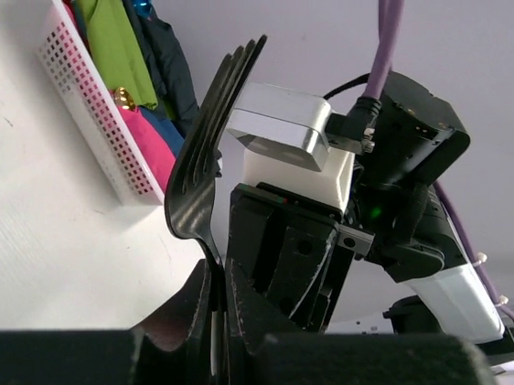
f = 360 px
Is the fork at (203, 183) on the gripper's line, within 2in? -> Yep.
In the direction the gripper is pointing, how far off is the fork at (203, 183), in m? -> Estimated 0.019m.
